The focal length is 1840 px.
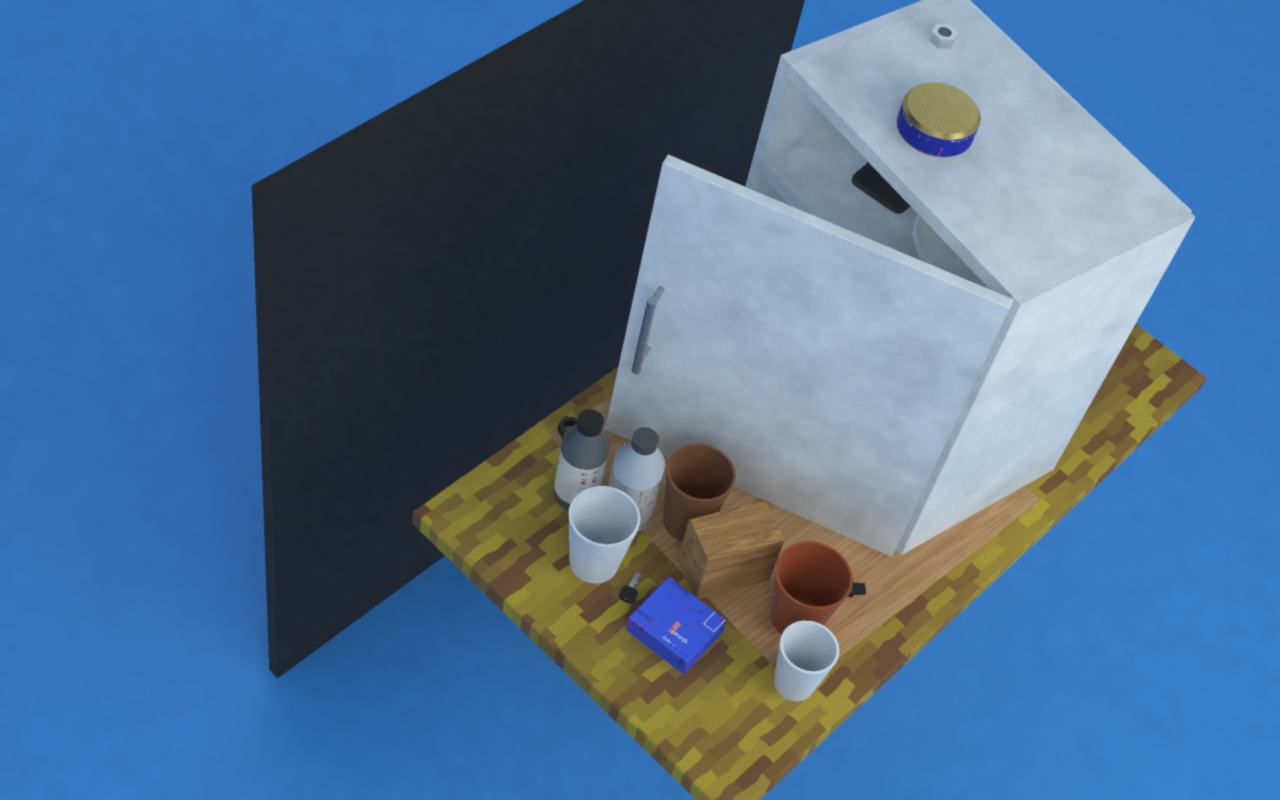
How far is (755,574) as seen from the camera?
2.138m

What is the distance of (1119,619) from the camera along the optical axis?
3124 millimetres

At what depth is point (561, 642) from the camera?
6.808ft

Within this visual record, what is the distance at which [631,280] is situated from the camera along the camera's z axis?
2841 mm

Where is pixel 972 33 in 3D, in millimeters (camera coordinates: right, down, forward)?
(377, -415, 2081)

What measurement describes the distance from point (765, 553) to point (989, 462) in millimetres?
289

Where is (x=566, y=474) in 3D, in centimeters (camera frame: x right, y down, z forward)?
(-8.5, 8.7, 213.3)

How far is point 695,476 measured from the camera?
2174 millimetres

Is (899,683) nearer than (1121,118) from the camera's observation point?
Yes

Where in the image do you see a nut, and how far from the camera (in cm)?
[943, 36], 204.9 cm

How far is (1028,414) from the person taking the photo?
2106 mm

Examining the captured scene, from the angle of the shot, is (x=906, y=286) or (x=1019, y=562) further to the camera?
(x=1019, y=562)

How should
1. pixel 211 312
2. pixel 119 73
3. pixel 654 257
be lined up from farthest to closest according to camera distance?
pixel 119 73 → pixel 211 312 → pixel 654 257

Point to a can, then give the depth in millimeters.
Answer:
[938, 119], 1935 millimeters

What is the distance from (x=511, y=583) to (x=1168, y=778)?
1364mm

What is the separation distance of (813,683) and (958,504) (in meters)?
0.317

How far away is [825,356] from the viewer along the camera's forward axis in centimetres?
199.8

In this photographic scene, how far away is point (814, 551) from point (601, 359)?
3.050ft

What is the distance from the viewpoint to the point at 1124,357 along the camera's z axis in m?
2.458
